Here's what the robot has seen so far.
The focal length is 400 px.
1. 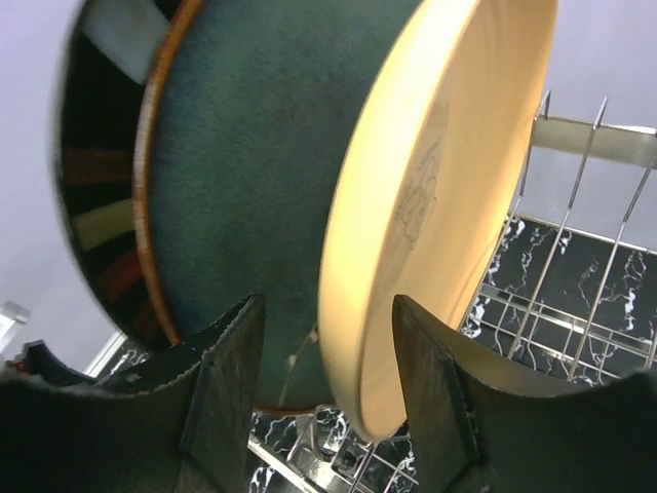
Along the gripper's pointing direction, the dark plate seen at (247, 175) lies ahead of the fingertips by 3.4 cm.
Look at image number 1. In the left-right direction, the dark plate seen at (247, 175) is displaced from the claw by 2.9 cm left.
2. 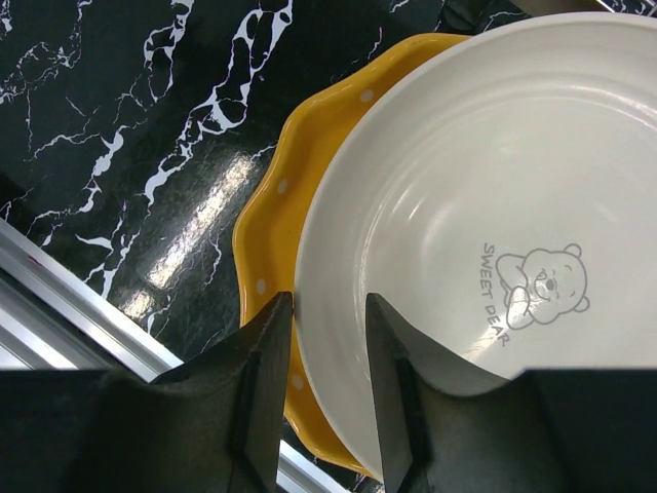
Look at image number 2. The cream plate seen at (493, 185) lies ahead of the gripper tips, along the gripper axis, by 4.0 cm.
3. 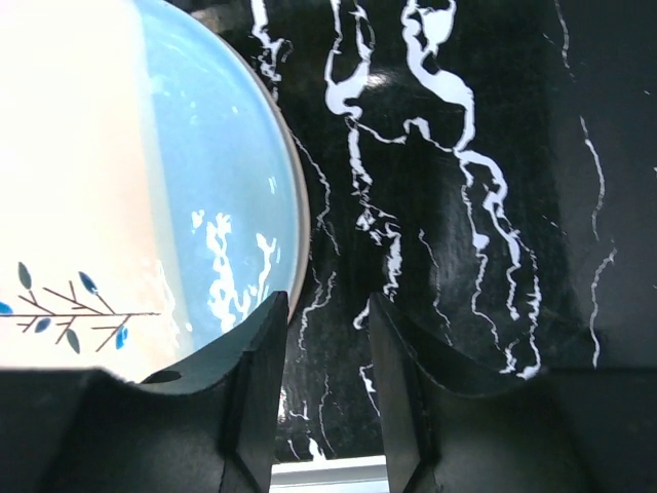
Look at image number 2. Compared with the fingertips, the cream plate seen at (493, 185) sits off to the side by 6.5 cm right.
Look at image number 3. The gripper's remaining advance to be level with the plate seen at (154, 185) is 5.9 cm.
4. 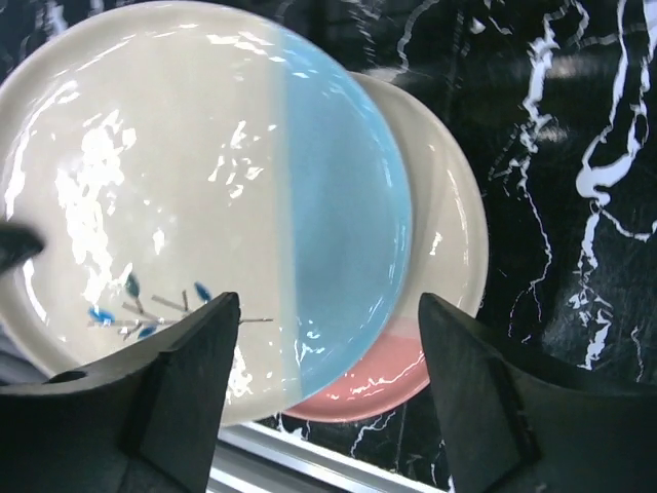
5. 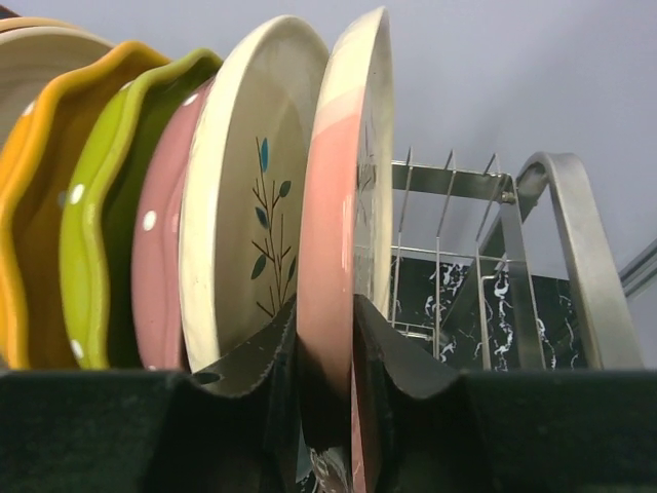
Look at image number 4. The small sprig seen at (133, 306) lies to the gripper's left.
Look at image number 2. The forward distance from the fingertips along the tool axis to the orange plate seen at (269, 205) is 3.4 cm.
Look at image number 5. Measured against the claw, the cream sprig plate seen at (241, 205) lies left.
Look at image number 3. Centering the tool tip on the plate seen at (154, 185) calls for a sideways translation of 7.9 cm left.
